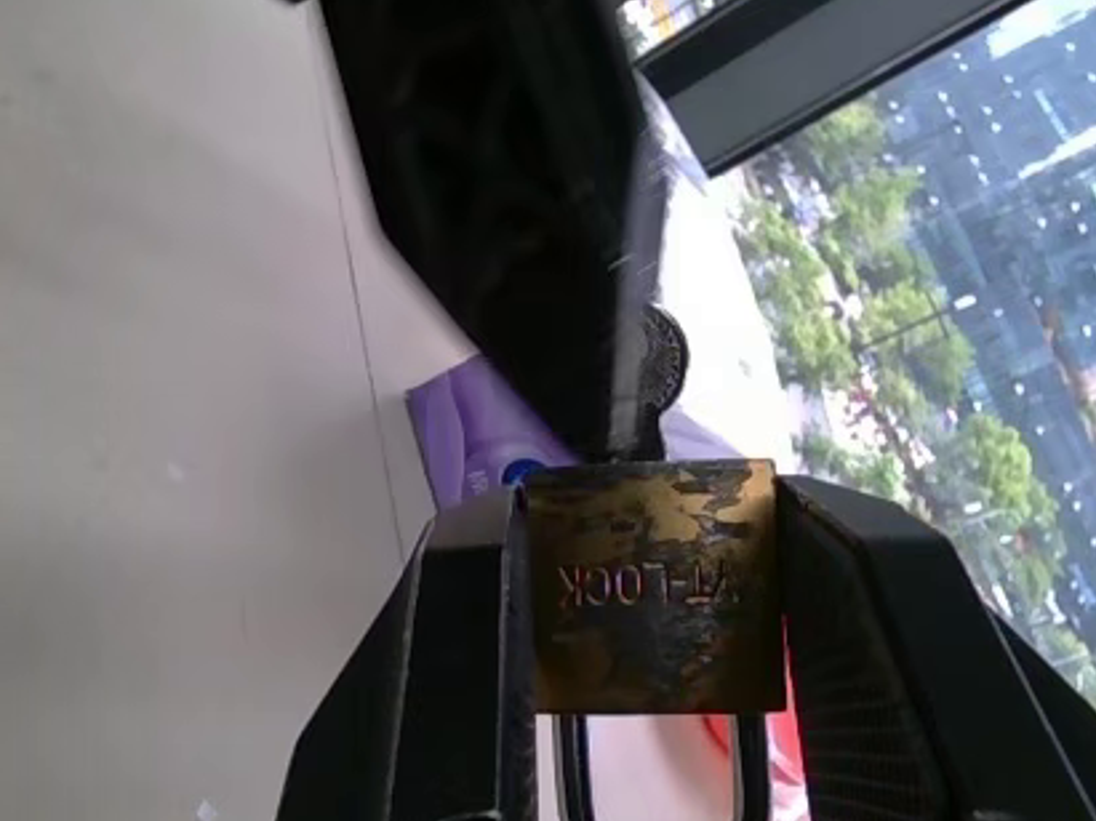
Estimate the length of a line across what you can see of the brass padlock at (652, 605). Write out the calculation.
Real size ≈ 2.3 cm
Opposite edges: (650, 461), (655, 712)
Size in the image = √((655 - 650)² + (712 - 461)²) = 251 px
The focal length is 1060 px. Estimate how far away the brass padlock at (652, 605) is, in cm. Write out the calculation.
Distance from the camera = focal length · real size / size in the image = 1060 · 2.3 / 251 = 9.7 cm
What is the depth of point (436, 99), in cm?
9.4
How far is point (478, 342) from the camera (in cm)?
10.7
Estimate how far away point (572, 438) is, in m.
0.111
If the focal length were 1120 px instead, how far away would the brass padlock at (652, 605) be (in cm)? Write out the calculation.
Distance from the camera = focal length · real size / size in the image = 1120 · 2.3 / 251 = 10.3 cm
